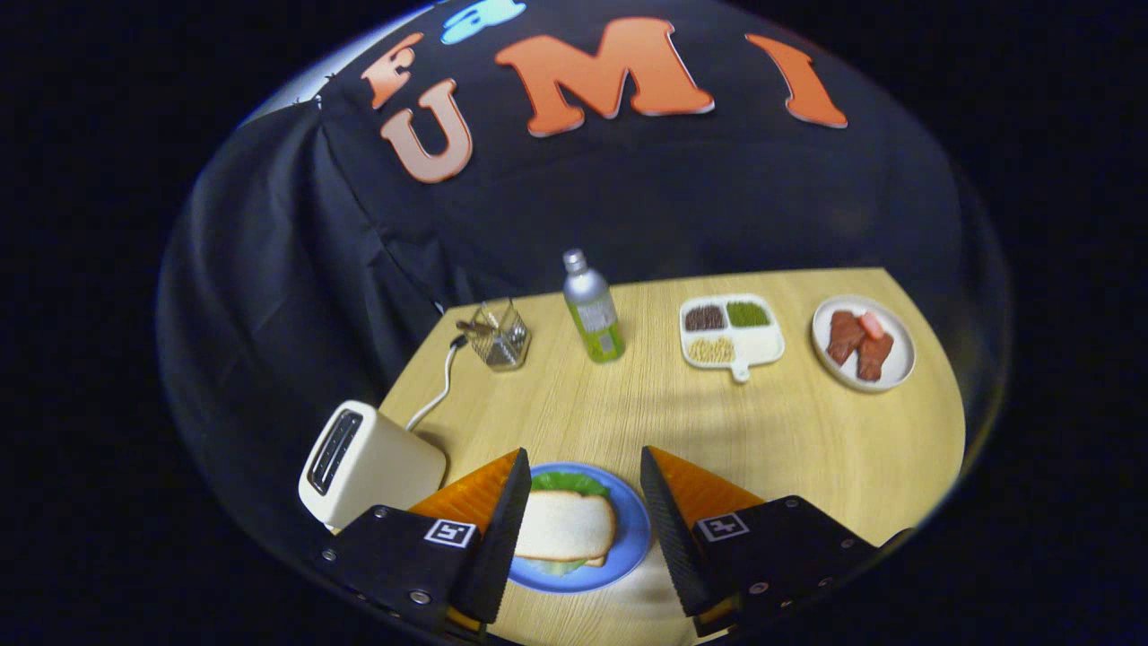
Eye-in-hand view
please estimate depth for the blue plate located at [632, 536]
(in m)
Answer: I'd say 0.23 metres.
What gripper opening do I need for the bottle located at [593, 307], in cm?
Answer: Best guess: 6 centimetres.
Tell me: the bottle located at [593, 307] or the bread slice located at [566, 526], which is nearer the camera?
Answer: The bread slice, by the look of it.
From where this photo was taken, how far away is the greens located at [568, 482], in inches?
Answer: Looks like 12 inches.
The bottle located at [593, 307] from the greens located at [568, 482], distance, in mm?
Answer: ~256 millimetres
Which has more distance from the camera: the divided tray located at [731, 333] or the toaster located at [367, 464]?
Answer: The divided tray is the farther one.
